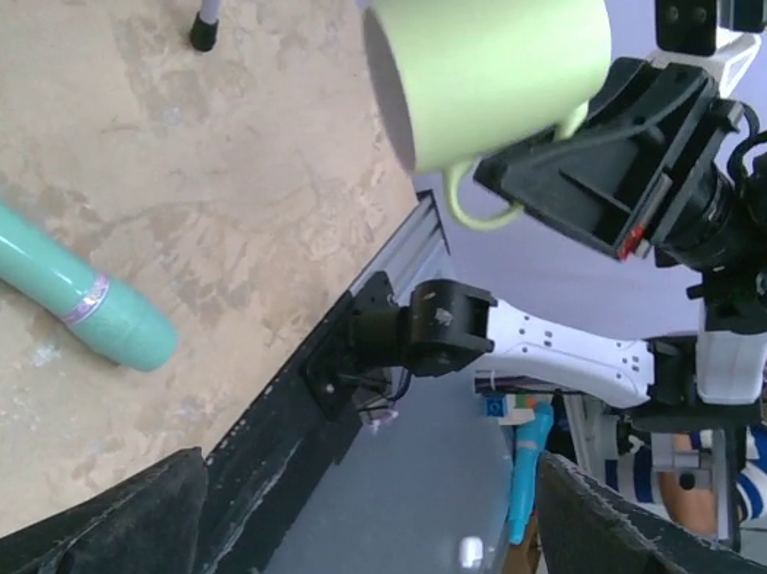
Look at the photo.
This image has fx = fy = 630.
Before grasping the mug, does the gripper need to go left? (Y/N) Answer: N
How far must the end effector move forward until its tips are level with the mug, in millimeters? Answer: approx. 168 mm
